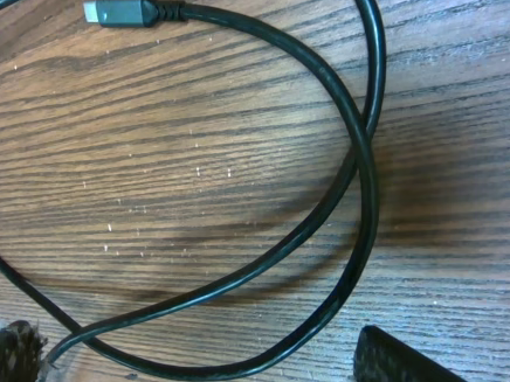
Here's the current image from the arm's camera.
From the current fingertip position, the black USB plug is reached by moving 2cm left, 8cm up and 8cm forward.
